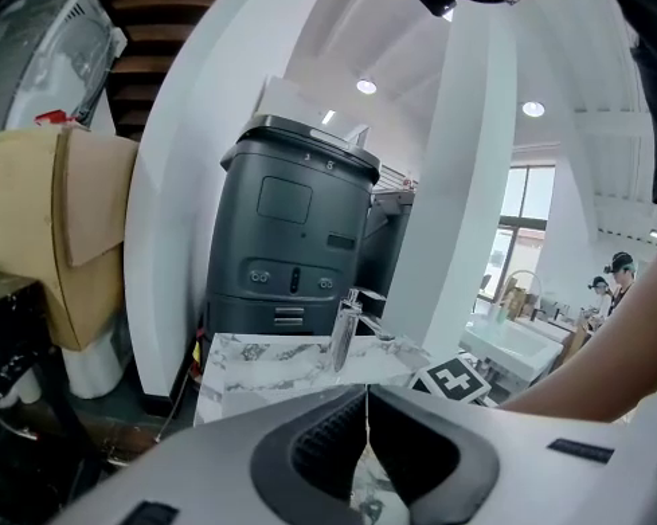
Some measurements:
* **the spot at pixel (399, 317) depth estimate:** 660 millimetres
* **distance camera to the spot at pixel (363, 151):** 629 millimetres
* **d(the spot at pixel (188, 231), the spot at pixel (363, 151)):** 704 millimetres
* **distance from camera to the spot at pixel (407, 305):** 636 millimetres
